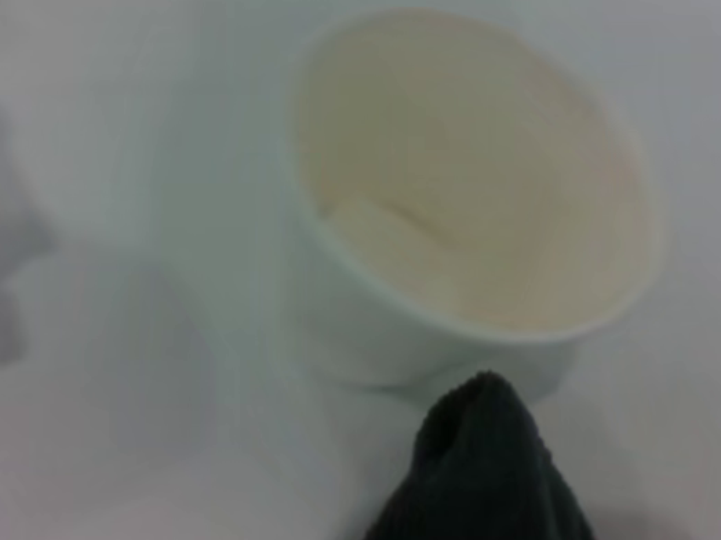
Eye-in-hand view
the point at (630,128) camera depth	27.6 centimeters.
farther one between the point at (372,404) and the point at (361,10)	The point at (361,10).
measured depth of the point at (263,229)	23.2 centimeters.
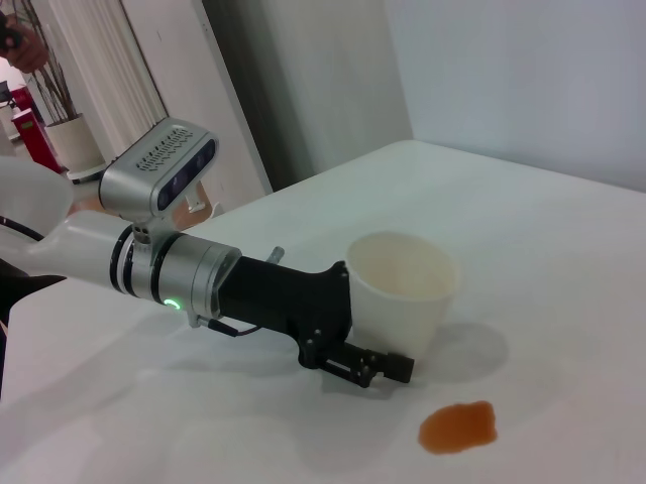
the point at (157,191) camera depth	37.1 centimeters.
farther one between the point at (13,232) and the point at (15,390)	The point at (15,390).
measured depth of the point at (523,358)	40.9 centimeters.
